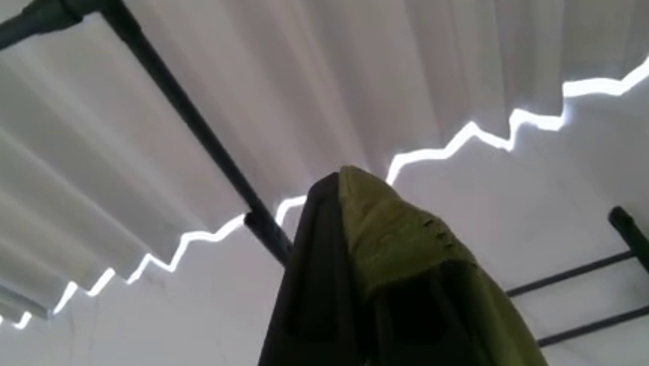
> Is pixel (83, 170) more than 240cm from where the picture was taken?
No.
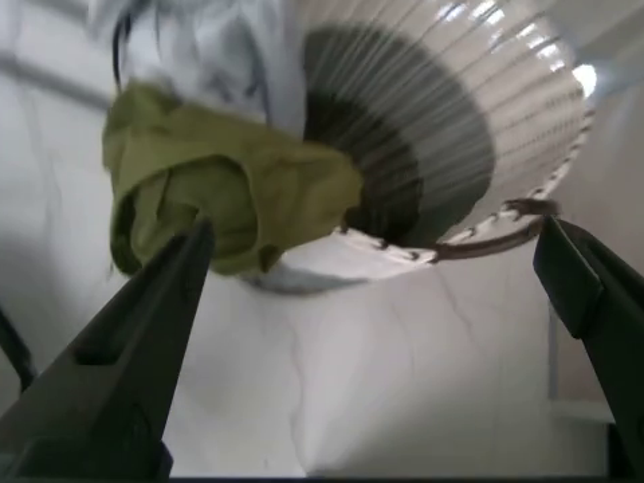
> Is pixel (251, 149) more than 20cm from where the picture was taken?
Yes.
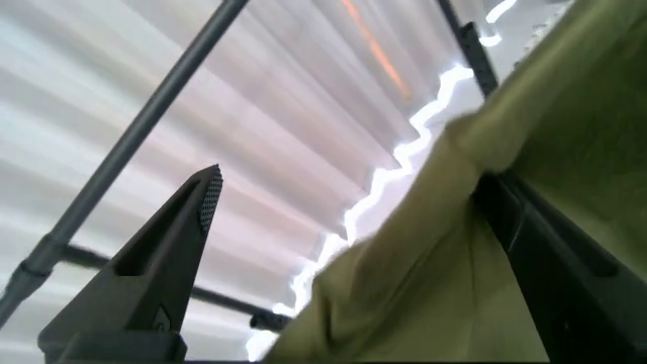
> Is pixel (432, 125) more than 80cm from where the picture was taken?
Yes.
